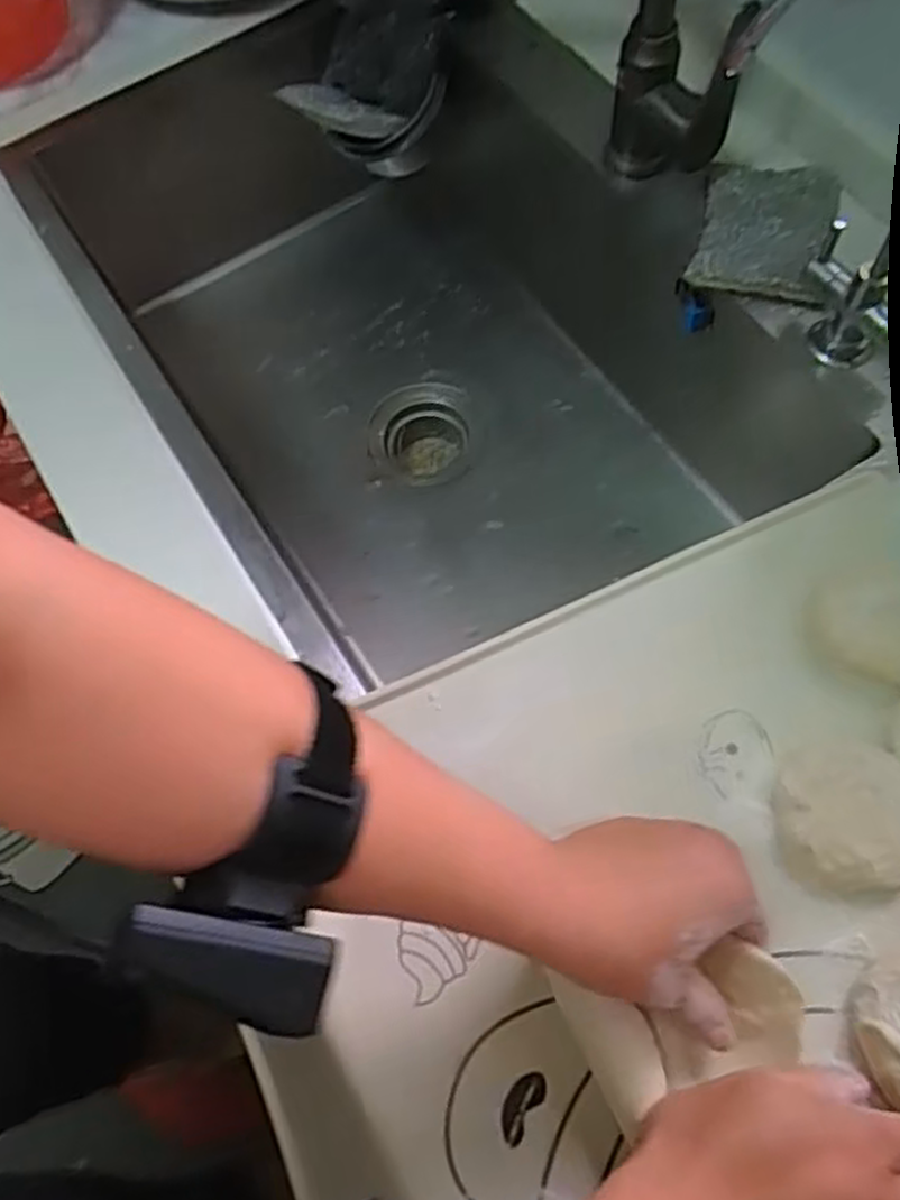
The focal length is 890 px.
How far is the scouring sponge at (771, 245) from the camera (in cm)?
62.1
